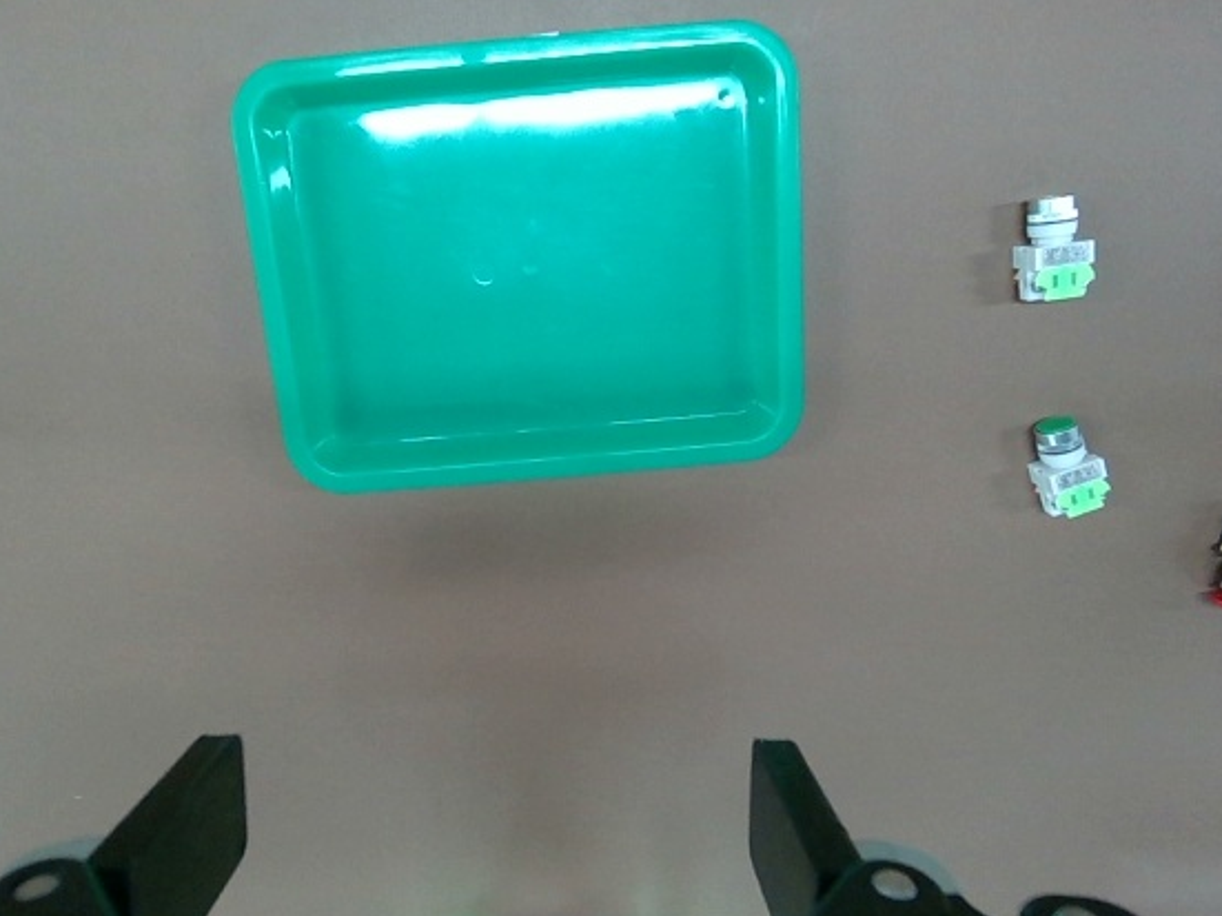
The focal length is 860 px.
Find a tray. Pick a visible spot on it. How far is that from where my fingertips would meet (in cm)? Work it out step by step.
Where the fingertips would meet: pixel (500, 758), depth ~ 16.4 cm
Tray: pixel (526, 245), depth ~ 54.8 cm
Ahead = object depth - fingertip depth = 54.8 - 16.4 = 38.4 cm
Right of the fingertips ~ -0.8 cm
Down from the fingertips ~ -18.2 cm
Distance = sqrt(ahead**2 + right**2 + down**2) = sqrt(38.4**2 + (-0.8)**2 + (-18.2)**2) = 42.5 cm
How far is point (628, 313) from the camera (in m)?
0.559
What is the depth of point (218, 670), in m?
0.624
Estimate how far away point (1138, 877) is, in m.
0.677
